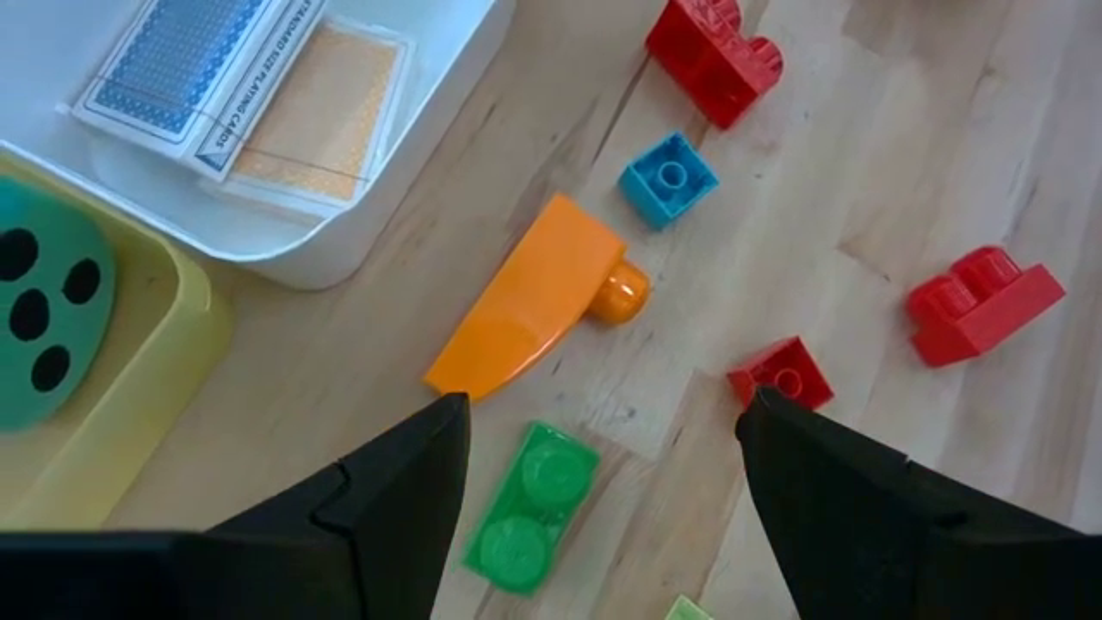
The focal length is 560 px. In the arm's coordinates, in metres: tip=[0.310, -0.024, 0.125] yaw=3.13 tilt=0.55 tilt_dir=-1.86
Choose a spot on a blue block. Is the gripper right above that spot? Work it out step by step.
Blue block: pixel (667, 179)
Where the gripper would land: (526, 415)
Error right in the picture ≈ 0.064 m
Error up in the picture ≈ 0.109 m
Picture right, in the arm's axes = (cos(yaw), sin(yaw)) = (cos(3.13), sin(3.13)) = (-1.000, 0.012)
Picture up, in the arm's axes = (-sin(yaw), cos(yaw)) = (-0.012, -1.000)
Move = error right · picture right + error up · picture up = 0.064 · (-1.000, 0.012) + 0.109 · (-0.012, -1.000) = (-0.065, -0.108) m
New position = tip + move = (0.310, -0.024) + (-0.065, -0.108) = (0.245, -0.132) m
Length of the move = √((-0.065)² + (-0.108)²) = 0.126 m
Lined up (within 0.02 m)? 0.126 ≥ 0.02, so no
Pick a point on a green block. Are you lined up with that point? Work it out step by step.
Green block: pixel (553, 471)
Where the gripper would land: (526, 415)
Error right in the picture ≈ 0.006 m
Error up in the picture ≈ -0.021 m
Picture right, in the arm's axes = (cos(yaw), sin(yaw)) = (cos(3.13), sin(3.13)) = (-1.000, 0.012)
Picture up, in the arm's axes = (-sin(yaw), cos(yaw)) = (-0.012, -1.000)
Move = error right · picture right + error up · picture up = 0.006 · (-1.000, 0.012) + (-0.021) · (-0.012, -1.000) = (-0.006, 0.021) m
New position = tip + move = (0.310, -0.024) + (-0.006, 0.021) = (0.304, -0.003) m
Length of the move = √((-0.006)² + 0.021²) = 0.022 m
Lined up (within 0.02 m)? 0.022 ≥ 0.02, so no
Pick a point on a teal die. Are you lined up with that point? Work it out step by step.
Teal die: pixel (55, 250)
Where the gripper would land: (526, 415)
Error right in the picture ≈ -0.165 m
Error up in the picture ≈ 0.054 m
Picture right, in the arm's axes = (cos(yaw), sin(yaw)) = (cos(3.13), sin(3.13)) = (-1.000, 0.012)
Picture up, in the arm's axes = (-sin(yaw), cos(yaw)) = (-0.012, -1.000)
Move = error right · picture right + error up · picture up = -0.165 · (-1.000, 0.012) + 0.054 · (-0.012, -1.000) = (0.164, -0.056) m
New position = tip + move = (0.310, -0.024) + (0.164, -0.056) = (0.474, -0.080) m
Length of the move = √(0.164² + (-0.056)²) = 0.173 m
Lined up (within 0.02 m)? 0.173 ≥ 0.02, so no
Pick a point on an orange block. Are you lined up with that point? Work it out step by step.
Orange block: pixel (563, 278)
Where the gripper would land: (526, 415)
Error right in the picture ≈ 0.011 m
Error up in the picture ≈ 0.055 m
Picture right, in the arm's axes = (cos(yaw), sin(yaw)) = (cos(3.13), sin(3.13)) = (-1.000, 0.012)
Picture up, in the arm's axes = (-sin(yaw), cos(yaw)) = (-0.012, -1.000)
Move = error right · picture right + error up · picture up = 0.011 · (-1.000, 0.012) + 0.055 · (-0.012, -1.000) = (-0.012, -0.055) m
New position = tip + move = (0.310, -0.024) + (-0.012, -0.055) = (0.298, -0.079) m
Length of the move = √((-0.012)² + (-0.055)²) = 0.056 m
Lined up (within 0.02 m)? 0.056 ≥ 0.02, so no
